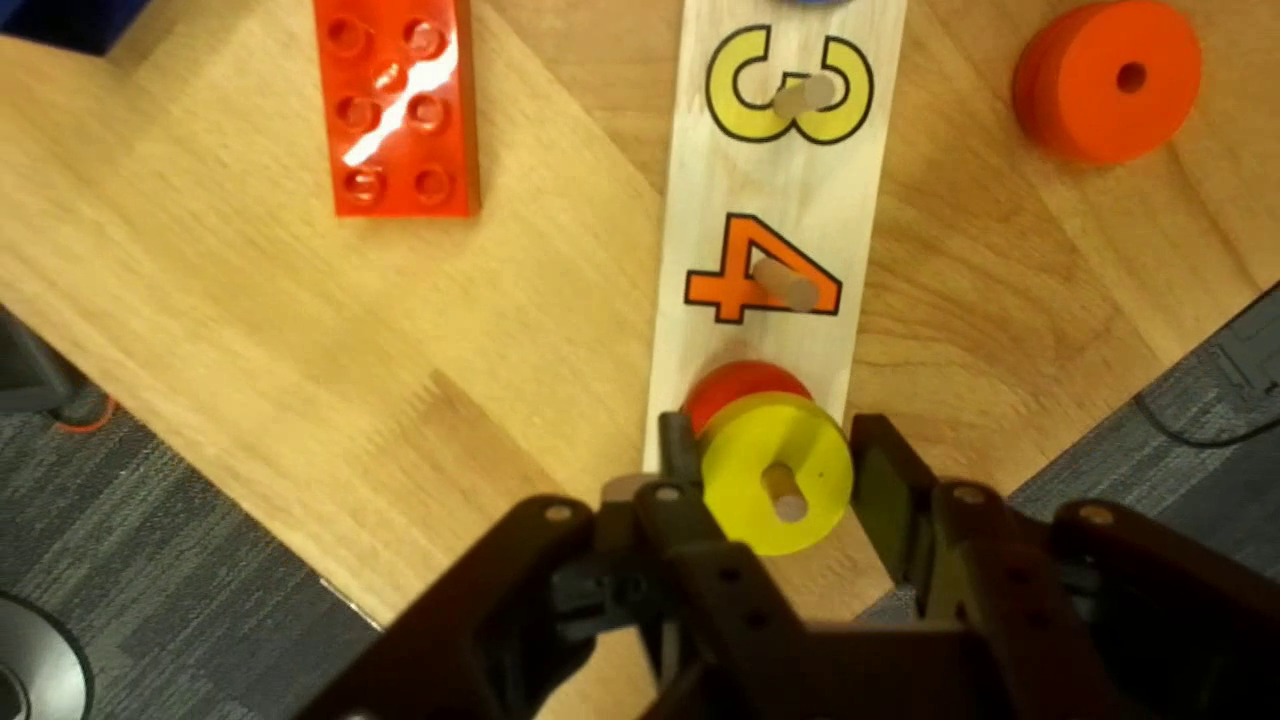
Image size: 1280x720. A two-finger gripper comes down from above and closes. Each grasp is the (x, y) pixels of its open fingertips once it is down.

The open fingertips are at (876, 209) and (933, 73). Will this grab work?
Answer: No

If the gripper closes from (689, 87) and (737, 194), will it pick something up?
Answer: No

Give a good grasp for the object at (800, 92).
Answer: [[783, 38], [817, 155]]

